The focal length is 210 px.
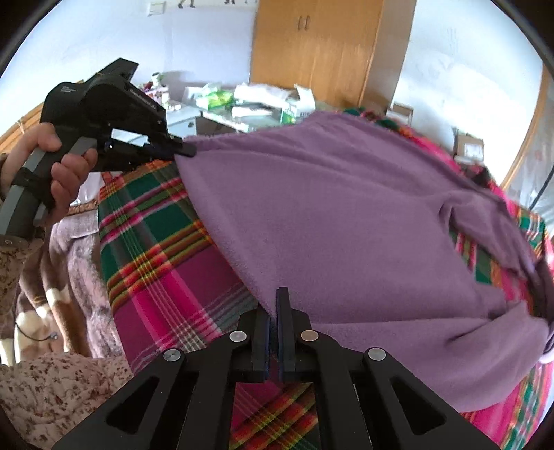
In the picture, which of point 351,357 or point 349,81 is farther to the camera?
point 349,81

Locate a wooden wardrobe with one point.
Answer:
[319,48]

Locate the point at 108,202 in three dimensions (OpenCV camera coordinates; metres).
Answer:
(-0.183, -0.039, 0.178)

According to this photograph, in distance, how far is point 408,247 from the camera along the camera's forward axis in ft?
0.538

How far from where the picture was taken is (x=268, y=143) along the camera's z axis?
8.98 inches

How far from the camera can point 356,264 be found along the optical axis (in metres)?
0.148

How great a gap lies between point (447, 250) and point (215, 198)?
0.767ft

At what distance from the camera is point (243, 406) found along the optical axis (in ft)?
0.293

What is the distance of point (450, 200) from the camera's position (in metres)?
0.204

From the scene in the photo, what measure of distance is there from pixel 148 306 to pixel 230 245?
73 mm

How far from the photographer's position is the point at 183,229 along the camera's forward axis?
16.5 centimetres

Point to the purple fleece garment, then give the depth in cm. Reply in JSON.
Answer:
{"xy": [346, 215], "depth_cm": 17.8}

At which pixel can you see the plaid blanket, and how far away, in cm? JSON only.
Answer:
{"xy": [156, 242], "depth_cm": 15.4}

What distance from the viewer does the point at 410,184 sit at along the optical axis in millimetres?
230

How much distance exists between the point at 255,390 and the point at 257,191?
156mm

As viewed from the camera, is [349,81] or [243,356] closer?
[243,356]

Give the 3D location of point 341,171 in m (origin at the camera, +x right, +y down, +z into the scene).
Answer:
(0.073, -0.075, 0.223)

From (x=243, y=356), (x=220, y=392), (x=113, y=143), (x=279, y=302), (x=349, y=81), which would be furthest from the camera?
(x=349, y=81)

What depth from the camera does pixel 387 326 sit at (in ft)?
0.393

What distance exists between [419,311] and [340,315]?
2.68 inches
